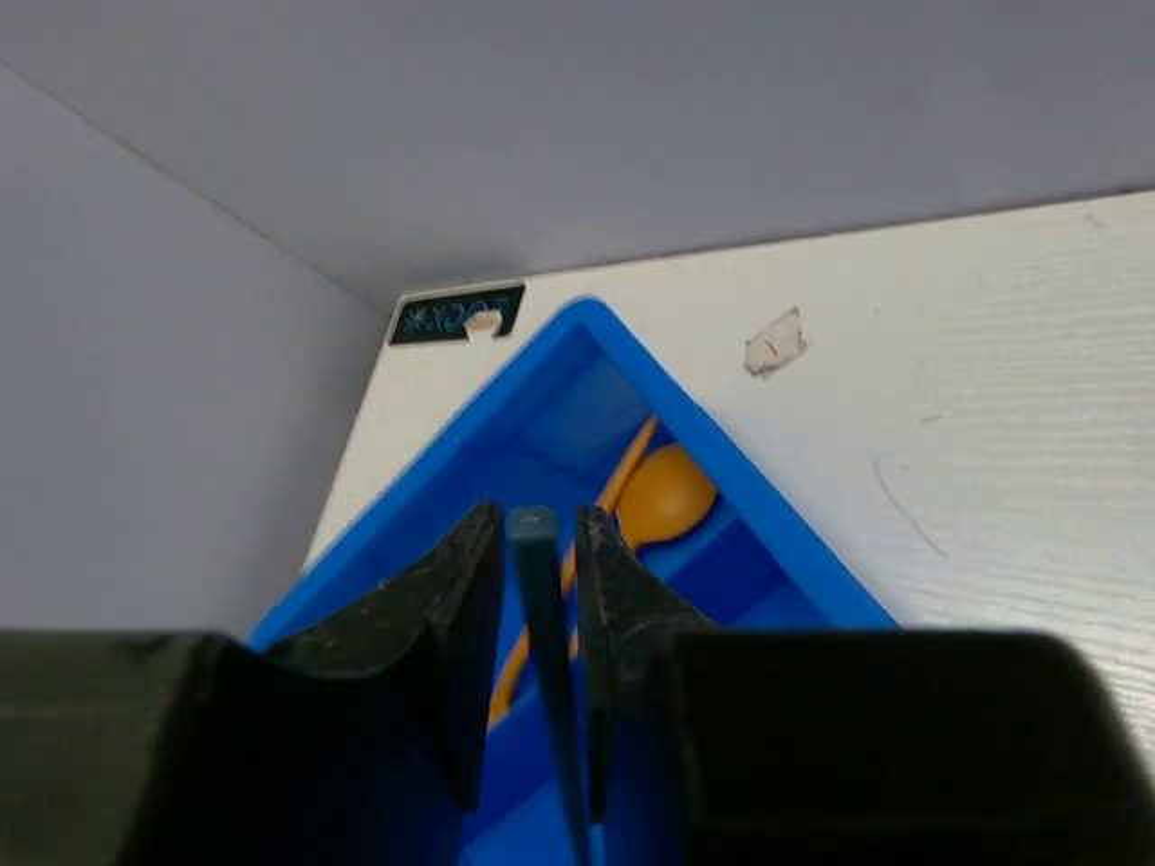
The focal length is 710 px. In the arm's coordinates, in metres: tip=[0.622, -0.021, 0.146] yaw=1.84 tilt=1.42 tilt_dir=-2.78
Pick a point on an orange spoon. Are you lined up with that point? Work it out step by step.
Orange spoon: at (665, 497)
Where the gripper would land if lowered vertically: (762, 642)
Offset right in the image ~ -0.026 m
Offset up in the image ~ 0.057 m
Image right, in the arm's axes = (cos(yaw), sin(yaw)) = (cos(1.84), sin(1.84)) = (-0.266, 0.964)
Image up, in the arm's axes = (-sin(yaw), cos(yaw)) = (-0.964, -0.266)
Move = offset right * image right + offset up * image up = -0.026 * (-0.266, 0.964) + 0.057 * (-0.964, -0.266) = (-0.048, -0.040) m
Goal = tip + move = (0.622, -0.021) + (-0.048, -0.040) = (0.574, -0.061) m
Distance to move = sqrt((-0.048)**2 + (-0.040)**2) = 0.062 m
Lined up (within 0.02 m)? 0.062 >= 0.02, so no
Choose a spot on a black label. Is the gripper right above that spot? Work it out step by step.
Black label: at (455, 313)
Where the gripper would land if lowered vertically: (762, 642)
Offset right in the image ~ -0.158 m
Offset up in the image ~ 0.214 m
Image right, in the arm's axes = (cos(yaw), sin(yaw)) = (cos(1.84), sin(1.84)) = (-0.266, 0.964)
Image up, in the arm's axes = (-sin(yaw), cos(yaw)) = (-0.964, -0.266)
Move = offset right * image right + offset up * image up = -0.158 * (-0.266, 0.964) + 0.214 * (-0.964, -0.266) = (-0.164, -0.209) m
Goal = tip + move = (0.622, -0.021) + (-0.164, -0.209) = (0.458, -0.230) m
Distance to move = sqrt((-0.164)**2 + (-0.209)**2) = 0.266 m
Lined up (within 0.02 m)? 0.266 >= 0.02, so no
